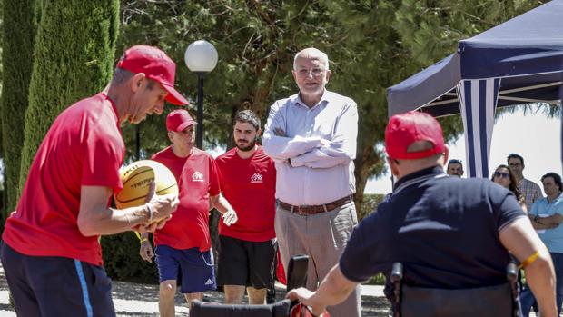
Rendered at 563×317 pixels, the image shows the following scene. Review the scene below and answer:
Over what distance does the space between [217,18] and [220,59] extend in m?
0.91

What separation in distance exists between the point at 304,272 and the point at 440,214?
158 cm

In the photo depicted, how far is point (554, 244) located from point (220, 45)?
7658 millimetres

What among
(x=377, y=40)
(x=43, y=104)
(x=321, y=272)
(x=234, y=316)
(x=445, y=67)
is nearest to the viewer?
(x=234, y=316)

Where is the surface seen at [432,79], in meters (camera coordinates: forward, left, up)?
(8.68, -1.46, 0.76)

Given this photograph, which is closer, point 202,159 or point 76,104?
point 76,104

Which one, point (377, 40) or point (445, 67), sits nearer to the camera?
point (445, 67)

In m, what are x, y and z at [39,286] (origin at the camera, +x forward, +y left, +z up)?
(3.94, 1.06, -0.56)

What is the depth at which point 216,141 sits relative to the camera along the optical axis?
21.7 meters

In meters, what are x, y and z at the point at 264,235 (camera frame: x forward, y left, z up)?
(8.97, 0.17, -0.77)

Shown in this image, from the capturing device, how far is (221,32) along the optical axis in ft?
54.3

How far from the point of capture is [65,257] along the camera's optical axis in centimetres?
395

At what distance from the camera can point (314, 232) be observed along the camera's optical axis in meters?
6.59

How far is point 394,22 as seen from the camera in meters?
12.4

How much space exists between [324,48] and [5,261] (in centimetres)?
1166

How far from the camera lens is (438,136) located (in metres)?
3.79

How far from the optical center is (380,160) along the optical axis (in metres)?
21.9

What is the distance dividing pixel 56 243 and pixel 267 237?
5157mm

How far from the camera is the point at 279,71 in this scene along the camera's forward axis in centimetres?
1667

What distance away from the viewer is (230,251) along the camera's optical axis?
356 inches

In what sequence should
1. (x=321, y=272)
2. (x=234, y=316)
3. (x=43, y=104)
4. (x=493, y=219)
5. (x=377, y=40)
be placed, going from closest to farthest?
(x=493, y=219) → (x=234, y=316) → (x=321, y=272) → (x=43, y=104) → (x=377, y=40)

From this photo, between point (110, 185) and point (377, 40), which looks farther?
point (377, 40)

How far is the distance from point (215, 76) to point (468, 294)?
1286 cm
